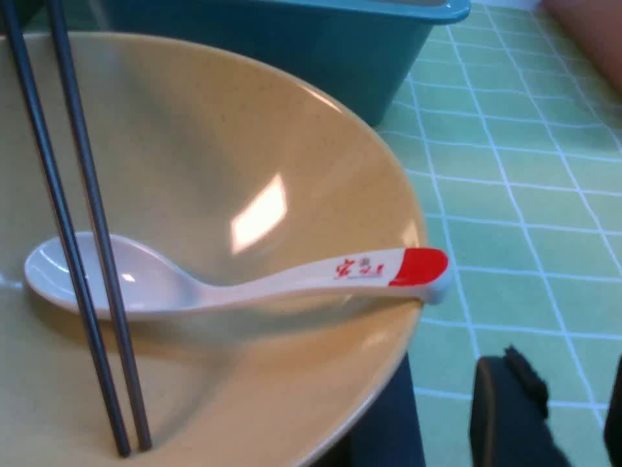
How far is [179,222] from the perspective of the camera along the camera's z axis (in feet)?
0.879

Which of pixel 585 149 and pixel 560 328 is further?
pixel 585 149

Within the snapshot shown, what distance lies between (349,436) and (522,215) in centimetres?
21.0

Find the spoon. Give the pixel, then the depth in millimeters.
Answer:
(227, 296), 227 millimeters

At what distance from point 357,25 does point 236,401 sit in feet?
0.704

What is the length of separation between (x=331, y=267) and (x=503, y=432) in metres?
0.117

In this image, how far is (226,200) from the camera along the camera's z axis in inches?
10.36

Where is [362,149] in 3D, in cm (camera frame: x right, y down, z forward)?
(2.0, -3.2, 22.6)

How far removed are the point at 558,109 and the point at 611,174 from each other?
3.38 inches

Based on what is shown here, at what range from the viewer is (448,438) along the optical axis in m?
0.240

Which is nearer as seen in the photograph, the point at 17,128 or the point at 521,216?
the point at 17,128

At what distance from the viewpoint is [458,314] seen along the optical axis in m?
0.290

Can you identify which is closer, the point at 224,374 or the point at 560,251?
the point at 224,374

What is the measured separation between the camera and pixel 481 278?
310 mm

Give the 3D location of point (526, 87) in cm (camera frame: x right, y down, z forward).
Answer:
(17.9, -12.2, 48.3)

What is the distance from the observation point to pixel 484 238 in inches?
13.17

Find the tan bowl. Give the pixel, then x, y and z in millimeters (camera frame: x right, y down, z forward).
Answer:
(214, 130), at (-42, -45, 259)

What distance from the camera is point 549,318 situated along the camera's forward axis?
0.293 m

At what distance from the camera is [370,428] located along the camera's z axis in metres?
0.198
